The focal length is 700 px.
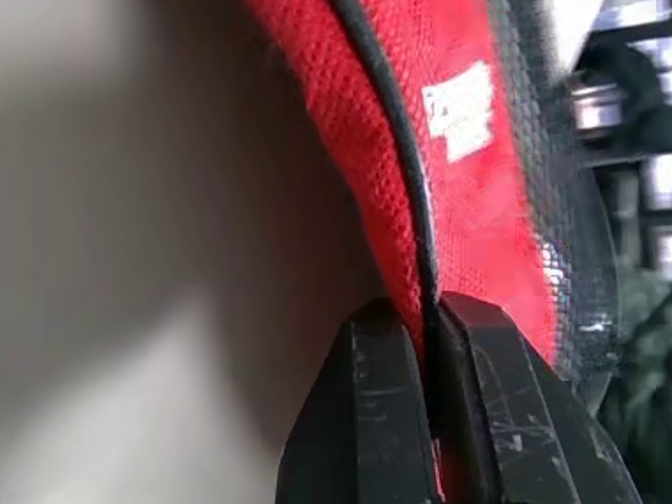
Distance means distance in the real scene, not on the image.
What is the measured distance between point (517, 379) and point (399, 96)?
35 millimetres

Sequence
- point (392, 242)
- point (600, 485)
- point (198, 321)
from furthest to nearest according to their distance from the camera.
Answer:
point (198, 321) > point (392, 242) > point (600, 485)

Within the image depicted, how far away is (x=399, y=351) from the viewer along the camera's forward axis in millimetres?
80

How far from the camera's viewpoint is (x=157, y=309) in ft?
0.387

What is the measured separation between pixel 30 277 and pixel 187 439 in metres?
0.045

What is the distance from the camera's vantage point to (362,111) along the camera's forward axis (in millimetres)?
82

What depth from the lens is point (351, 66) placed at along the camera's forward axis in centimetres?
8.0

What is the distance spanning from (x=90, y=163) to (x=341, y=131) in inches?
1.66

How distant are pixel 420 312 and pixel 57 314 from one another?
5.3 cm

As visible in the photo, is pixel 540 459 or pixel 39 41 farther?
pixel 39 41

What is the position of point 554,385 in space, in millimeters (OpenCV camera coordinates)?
(23, 14, 74)

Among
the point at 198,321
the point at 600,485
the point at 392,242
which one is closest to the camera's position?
the point at 600,485

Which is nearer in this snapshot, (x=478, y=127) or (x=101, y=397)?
(x=101, y=397)

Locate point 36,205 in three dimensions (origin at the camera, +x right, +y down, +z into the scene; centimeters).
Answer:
(-4.2, -0.7, 9.8)

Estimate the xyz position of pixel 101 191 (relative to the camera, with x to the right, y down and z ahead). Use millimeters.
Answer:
(-36, -9, 106)

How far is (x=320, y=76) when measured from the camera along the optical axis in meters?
0.081

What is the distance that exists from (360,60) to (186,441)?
79mm

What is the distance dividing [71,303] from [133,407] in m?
0.022

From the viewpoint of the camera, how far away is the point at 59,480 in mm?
105

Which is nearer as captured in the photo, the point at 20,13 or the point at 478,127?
the point at 20,13

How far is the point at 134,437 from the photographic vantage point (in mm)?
117

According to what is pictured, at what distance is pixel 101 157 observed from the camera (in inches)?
4.16

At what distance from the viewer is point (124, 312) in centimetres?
11.2
